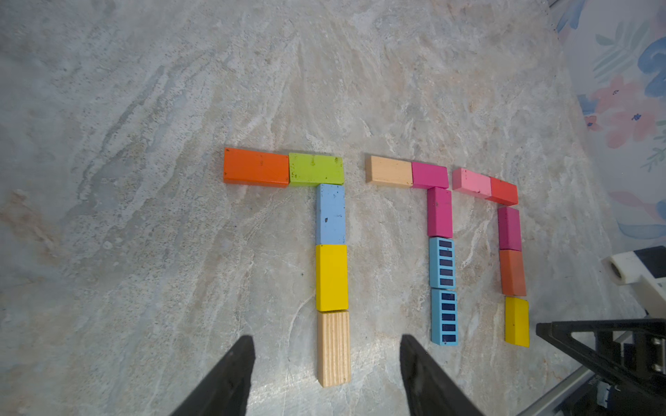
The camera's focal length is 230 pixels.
Only counting the approach direction, the orange block at pixel (250, 168) is forward of the fingertip plane by 0.16 m.
The gripper's vertical error to the orange block at pixel (250, 168), expressed in its own frame, is 0.02 m up.
The hand is nearer to either the pink block at pixel (440, 213) or the yellow block at pixel (331, 253), and that one is the yellow block.
For alignment with the orange block at pixel (250, 168), the direction of travel is left.
